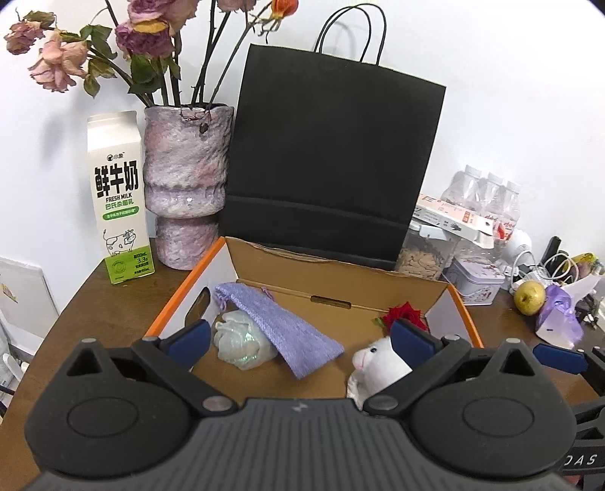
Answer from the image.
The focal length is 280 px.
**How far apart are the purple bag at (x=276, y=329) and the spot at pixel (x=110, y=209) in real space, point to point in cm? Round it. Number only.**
25

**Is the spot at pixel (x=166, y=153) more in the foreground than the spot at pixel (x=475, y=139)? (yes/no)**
yes

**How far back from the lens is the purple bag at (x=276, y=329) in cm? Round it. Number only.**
27

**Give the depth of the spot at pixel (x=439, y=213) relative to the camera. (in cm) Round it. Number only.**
38

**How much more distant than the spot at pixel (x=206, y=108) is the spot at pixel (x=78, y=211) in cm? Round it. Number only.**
16

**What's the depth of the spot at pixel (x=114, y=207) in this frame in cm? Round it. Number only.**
30

